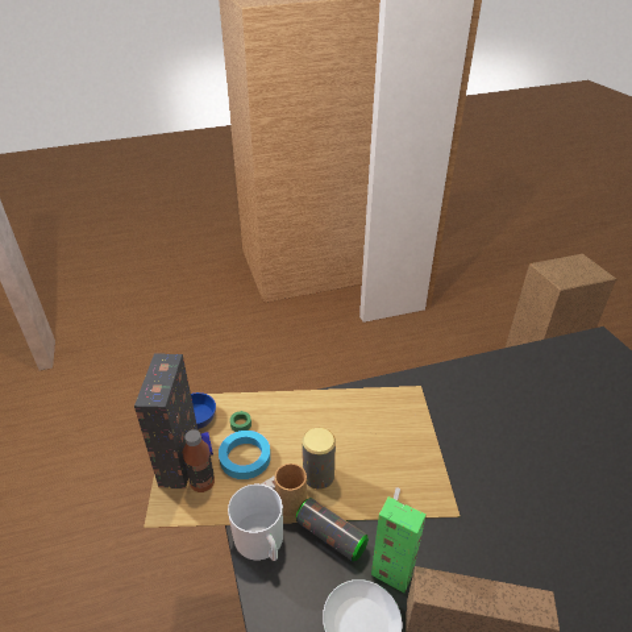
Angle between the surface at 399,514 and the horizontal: 1°
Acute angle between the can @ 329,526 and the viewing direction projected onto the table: 54°
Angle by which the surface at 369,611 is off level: 0°
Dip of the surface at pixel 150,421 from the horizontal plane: 90°
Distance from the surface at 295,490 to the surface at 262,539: 10.7 centimetres
